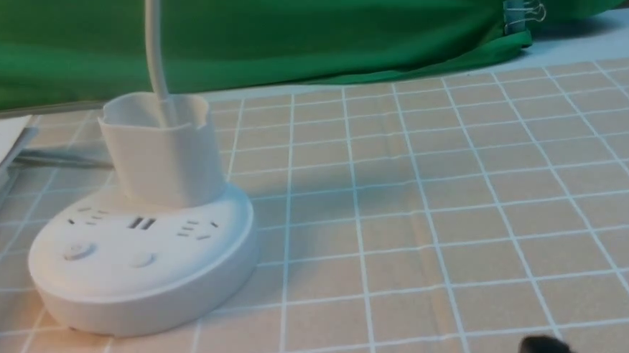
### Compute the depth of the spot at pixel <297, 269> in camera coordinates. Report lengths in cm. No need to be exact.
40 cm

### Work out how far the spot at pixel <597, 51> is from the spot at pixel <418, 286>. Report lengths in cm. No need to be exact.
39 cm

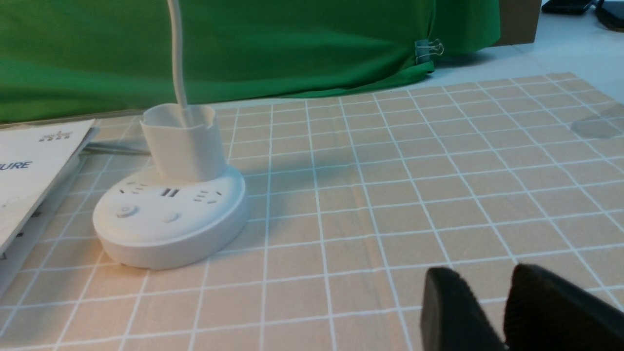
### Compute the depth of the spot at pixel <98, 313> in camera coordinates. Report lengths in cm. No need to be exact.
33 cm

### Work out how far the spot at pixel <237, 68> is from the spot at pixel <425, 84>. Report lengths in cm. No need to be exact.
26 cm

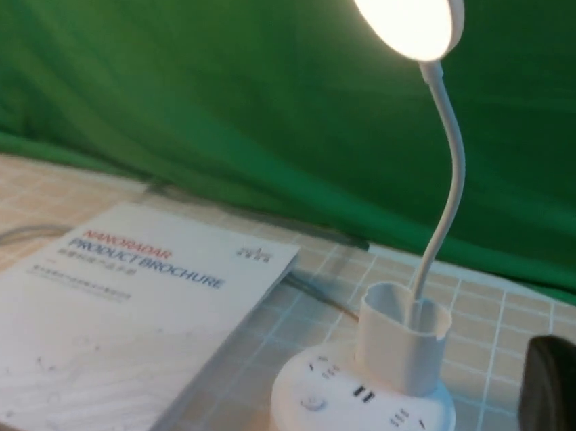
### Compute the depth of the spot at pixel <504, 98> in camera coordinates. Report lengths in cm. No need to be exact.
58 cm

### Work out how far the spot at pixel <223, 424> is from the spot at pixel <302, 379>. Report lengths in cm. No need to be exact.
7 cm

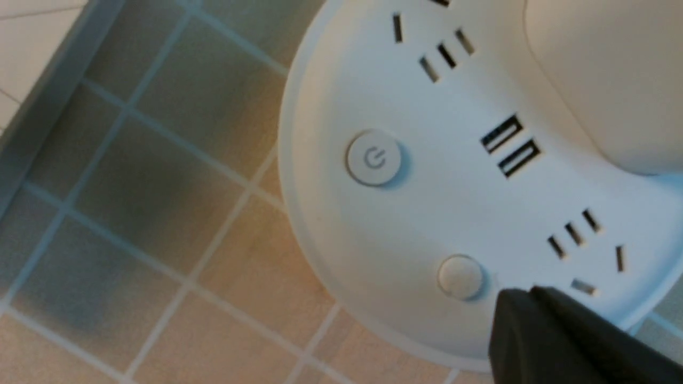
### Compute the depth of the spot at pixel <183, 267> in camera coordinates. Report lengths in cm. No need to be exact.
16 cm

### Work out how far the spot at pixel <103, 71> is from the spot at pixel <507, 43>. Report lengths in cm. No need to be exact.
13 cm

